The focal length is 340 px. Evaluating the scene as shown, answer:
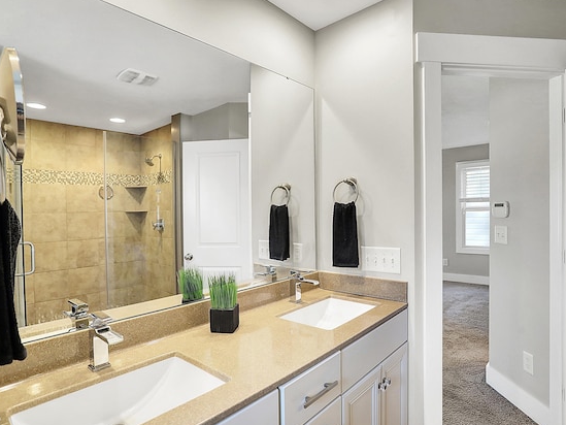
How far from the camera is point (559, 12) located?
172 cm

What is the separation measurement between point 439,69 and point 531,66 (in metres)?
0.50

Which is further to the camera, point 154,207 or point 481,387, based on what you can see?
point 481,387

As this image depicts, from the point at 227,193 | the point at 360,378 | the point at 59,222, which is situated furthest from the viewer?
the point at 227,193

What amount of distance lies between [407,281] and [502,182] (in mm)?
1231

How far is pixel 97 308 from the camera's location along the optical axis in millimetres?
1201

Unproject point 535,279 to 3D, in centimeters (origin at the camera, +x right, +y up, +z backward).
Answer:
(158, -41, -203)

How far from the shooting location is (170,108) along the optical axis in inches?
56.8

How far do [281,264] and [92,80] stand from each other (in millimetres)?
1255

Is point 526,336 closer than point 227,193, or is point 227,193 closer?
point 227,193

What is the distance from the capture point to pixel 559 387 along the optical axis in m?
1.75

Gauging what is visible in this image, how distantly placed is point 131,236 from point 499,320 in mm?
2452

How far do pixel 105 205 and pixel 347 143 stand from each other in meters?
1.28

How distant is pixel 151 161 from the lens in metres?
1.34

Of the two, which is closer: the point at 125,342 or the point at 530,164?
the point at 125,342

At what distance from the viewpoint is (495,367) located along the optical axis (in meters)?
2.41

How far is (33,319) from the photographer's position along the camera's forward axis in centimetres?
107

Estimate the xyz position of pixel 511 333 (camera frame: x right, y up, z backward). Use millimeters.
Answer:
(1563, -826, -2235)

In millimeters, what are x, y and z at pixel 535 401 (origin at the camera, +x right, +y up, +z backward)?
(1571, -1176, -2025)

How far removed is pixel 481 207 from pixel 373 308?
203 inches

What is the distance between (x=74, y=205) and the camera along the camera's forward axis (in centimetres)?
112

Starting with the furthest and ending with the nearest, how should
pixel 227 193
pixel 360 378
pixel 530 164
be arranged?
pixel 530 164 → pixel 227 193 → pixel 360 378

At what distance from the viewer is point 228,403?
845 mm
